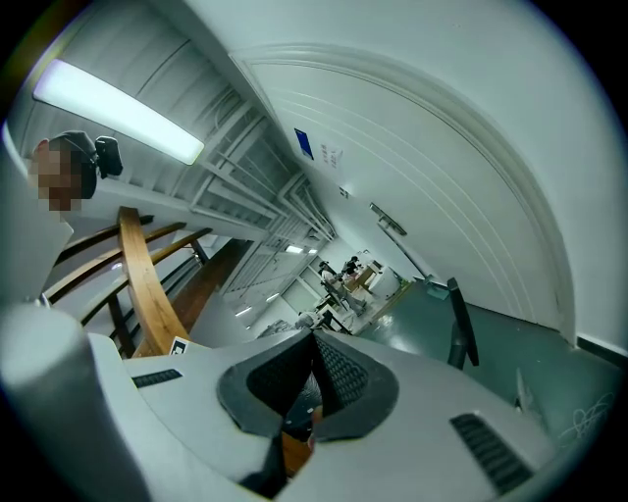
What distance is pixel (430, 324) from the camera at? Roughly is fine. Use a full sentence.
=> The estimated depth of pixel (430, 324) from the camera is 111 cm.
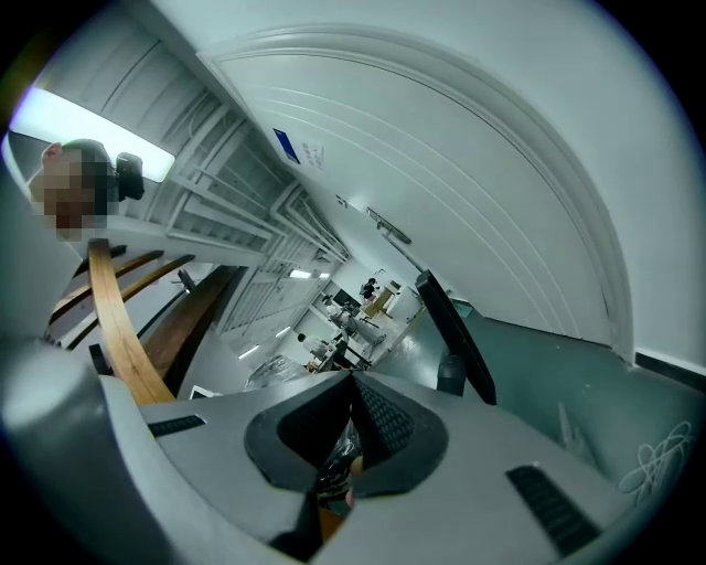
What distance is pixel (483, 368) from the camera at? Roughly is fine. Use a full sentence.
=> The estimated depth of pixel (483, 368) from the camera is 20 cm.
